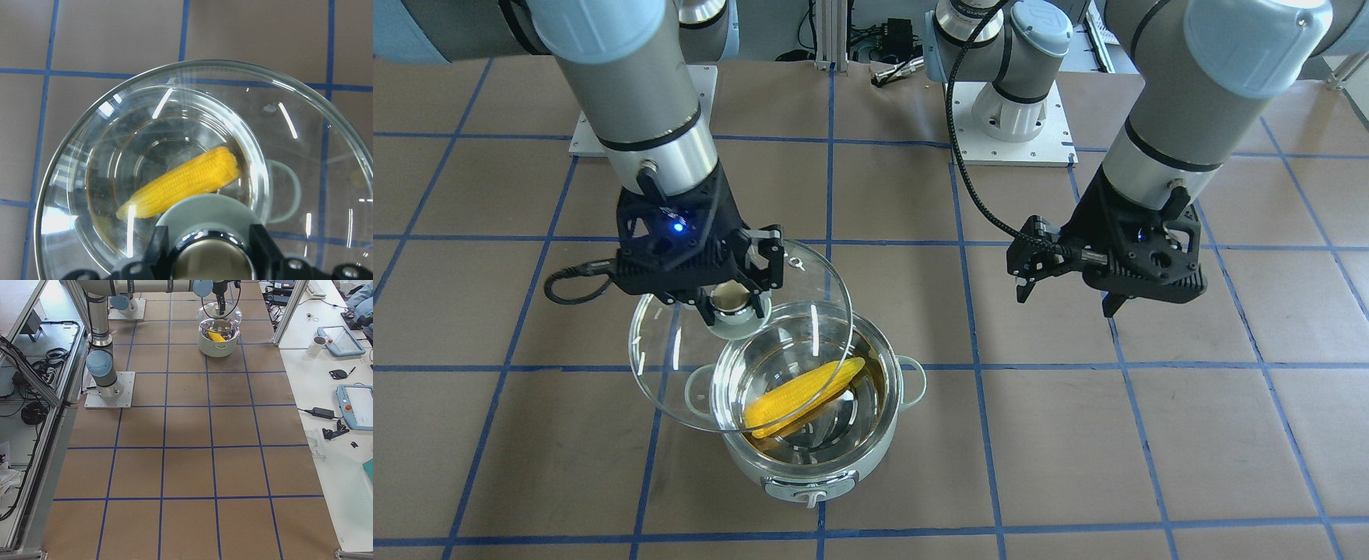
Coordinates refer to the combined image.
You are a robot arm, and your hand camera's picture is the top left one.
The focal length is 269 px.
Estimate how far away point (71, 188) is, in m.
0.223
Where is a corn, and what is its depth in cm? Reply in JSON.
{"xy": [187, 181], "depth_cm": 31.4}
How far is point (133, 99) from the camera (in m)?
0.223
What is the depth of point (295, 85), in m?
0.194
